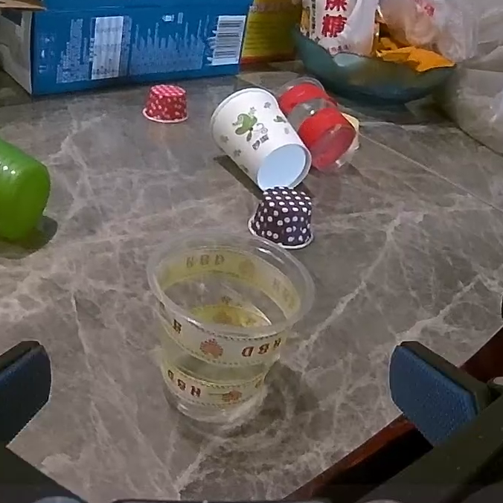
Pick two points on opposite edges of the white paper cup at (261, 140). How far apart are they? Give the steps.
Physical size ~ 5.6 cm
Endpoints: (232, 159), (288, 124)
Size in the image = sqrt((288 - 232)**2 + (159 - 124)**2) = 66 px
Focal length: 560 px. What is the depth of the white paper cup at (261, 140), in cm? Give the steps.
Distance = focal length * physical size / size in the image = 560 * 5.6 / 66 = 47.5 cm
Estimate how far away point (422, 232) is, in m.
0.449
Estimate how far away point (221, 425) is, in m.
0.258
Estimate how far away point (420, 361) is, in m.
0.123
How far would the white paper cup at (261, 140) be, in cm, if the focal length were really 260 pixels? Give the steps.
Distance = focal length * physical size / size in the image = 260 * 5.6 / 66 = 22.1 cm
